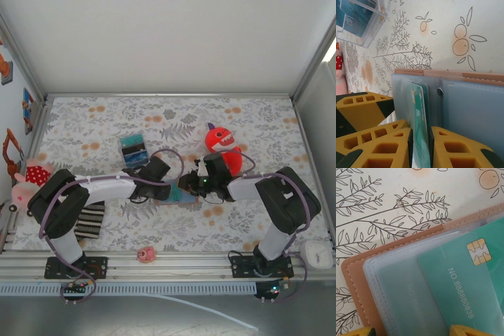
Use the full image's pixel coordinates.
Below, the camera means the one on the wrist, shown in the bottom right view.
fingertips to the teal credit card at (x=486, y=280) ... 2 inches.
